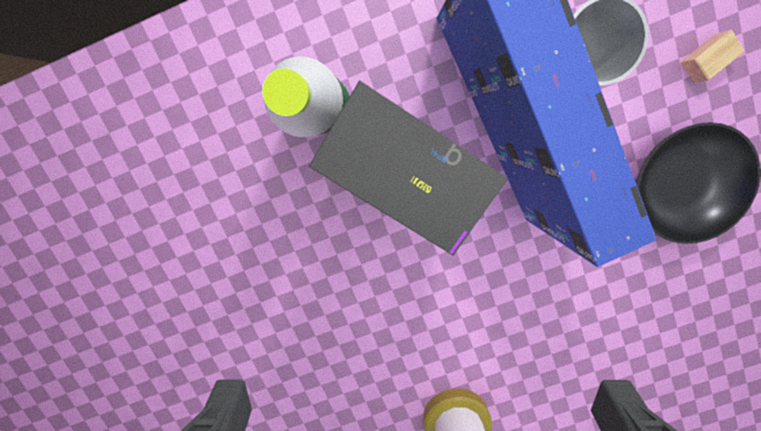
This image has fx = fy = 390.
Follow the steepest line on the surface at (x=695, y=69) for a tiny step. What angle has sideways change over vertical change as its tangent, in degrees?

around 1 degree

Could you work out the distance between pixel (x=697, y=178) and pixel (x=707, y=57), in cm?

around 13.3 centimeters

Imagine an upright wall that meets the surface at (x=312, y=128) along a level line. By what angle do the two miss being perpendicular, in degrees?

around 64 degrees

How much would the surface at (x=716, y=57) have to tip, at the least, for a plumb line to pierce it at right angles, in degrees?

around 0 degrees

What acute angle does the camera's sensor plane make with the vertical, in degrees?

around 77 degrees

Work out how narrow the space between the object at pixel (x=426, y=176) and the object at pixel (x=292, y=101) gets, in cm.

around 0.9 centimeters

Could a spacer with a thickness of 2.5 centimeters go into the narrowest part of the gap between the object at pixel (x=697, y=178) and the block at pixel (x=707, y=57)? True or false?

true

